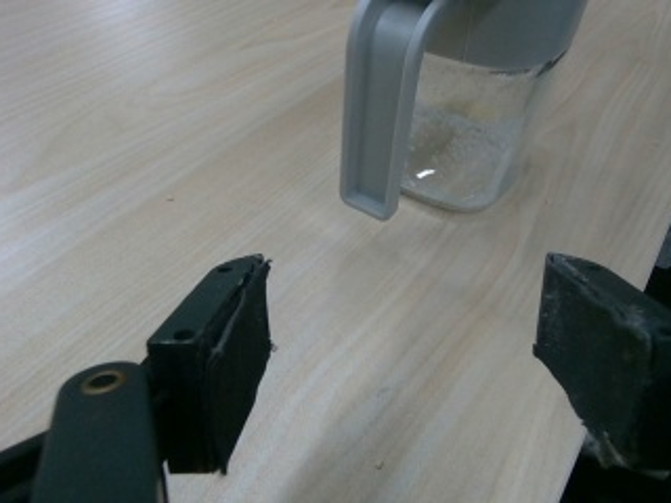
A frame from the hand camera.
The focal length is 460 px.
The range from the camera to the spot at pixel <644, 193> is 21 centimetres.
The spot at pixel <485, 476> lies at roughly 13 centimetres from the camera.
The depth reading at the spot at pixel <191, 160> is 22 centimetres.
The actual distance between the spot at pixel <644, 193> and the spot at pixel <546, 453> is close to 14 centimetres.
